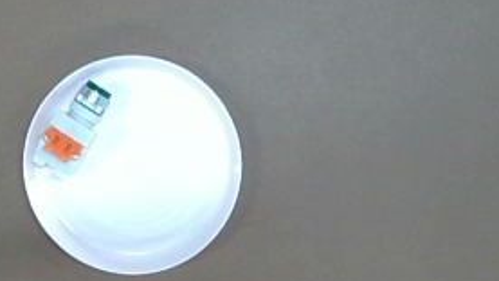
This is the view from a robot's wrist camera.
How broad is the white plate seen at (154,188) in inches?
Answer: About 7.2 in.
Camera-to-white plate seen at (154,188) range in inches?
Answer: About 23.6 in.
